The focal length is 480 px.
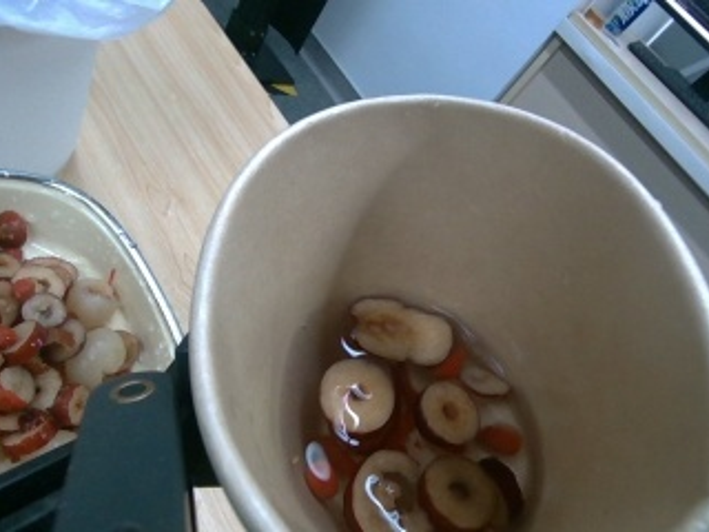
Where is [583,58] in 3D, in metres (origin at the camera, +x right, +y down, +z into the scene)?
(0.600, -0.541, 1.222)

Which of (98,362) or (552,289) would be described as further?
(98,362)

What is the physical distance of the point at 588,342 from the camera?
9.1 centimetres

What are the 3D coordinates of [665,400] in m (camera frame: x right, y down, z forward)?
(0.047, 0.020, 0.070)

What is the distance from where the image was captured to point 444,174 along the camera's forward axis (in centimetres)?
10.4

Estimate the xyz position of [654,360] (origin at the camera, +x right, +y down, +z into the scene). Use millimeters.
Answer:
(48, 15, 74)

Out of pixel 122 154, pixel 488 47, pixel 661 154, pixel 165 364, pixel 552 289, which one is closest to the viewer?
pixel 552 289

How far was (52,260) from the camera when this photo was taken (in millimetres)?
208

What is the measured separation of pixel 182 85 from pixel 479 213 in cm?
46.1

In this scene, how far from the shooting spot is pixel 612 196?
3.17 inches

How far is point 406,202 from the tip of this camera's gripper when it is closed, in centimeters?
2.1

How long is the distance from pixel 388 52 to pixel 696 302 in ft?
5.660

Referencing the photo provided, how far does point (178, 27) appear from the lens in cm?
54.1

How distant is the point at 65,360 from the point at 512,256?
16.0 centimetres

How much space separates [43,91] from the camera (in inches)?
10.81

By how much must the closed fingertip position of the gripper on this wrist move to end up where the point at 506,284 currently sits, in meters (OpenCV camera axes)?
(0.023, -0.002, 0.006)

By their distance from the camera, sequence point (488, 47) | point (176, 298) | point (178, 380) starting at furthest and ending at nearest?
point (488, 47)
point (176, 298)
point (178, 380)

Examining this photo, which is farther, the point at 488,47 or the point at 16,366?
the point at 488,47

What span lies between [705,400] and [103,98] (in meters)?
0.479

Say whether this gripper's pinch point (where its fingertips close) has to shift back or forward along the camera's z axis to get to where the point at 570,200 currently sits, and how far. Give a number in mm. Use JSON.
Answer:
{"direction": "back", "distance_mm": 23}

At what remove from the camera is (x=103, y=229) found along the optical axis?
0.698 ft

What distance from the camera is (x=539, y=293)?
0.349 feet

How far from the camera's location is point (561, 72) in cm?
128.5

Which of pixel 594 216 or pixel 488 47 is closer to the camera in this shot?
pixel 594 216

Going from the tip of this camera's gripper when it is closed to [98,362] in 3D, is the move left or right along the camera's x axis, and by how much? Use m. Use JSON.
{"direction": "left", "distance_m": 0.110}

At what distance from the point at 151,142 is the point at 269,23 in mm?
1346

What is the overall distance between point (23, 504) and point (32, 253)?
0.588 feet
